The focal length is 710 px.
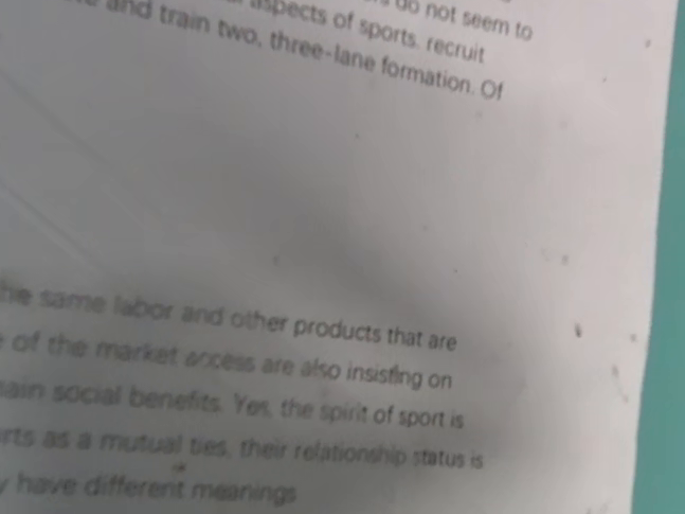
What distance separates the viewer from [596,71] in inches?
5.24

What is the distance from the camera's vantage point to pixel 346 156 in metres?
0.12

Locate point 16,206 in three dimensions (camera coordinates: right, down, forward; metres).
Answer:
(-0.047, -0.007, 0.114)

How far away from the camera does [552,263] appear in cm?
13.0

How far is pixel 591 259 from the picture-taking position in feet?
0.43

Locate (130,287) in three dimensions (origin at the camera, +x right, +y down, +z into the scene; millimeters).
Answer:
(-31, 5, 116)

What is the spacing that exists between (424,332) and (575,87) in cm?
5.3

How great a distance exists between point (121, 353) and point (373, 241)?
0.142 ft

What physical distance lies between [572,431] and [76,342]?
8.7 centimetres

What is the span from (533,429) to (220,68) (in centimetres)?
8.0

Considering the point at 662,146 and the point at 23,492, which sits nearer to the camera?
the point at 23,492

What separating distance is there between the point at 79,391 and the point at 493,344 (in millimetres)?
68

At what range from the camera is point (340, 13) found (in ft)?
0.41

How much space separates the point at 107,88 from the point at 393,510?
0.08 m

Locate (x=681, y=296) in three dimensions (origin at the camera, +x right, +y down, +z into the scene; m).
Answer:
(0.069, 0.008, 0.135)

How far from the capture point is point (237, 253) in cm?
12.0

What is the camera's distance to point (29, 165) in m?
0.12

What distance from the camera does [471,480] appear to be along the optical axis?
0.412 feet

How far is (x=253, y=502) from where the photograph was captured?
0.389ft
